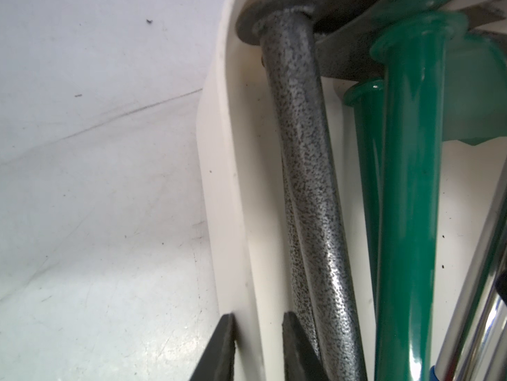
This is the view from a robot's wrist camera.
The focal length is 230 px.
The planar move that aligns the end effector with the speckled grey hoe @ (274, 24) is 1.0 cm to the right and 10.1 cm up.
The approach depth from the fingertips to the speckled grey hoe @ (274, 24) is about 4.3 cm.
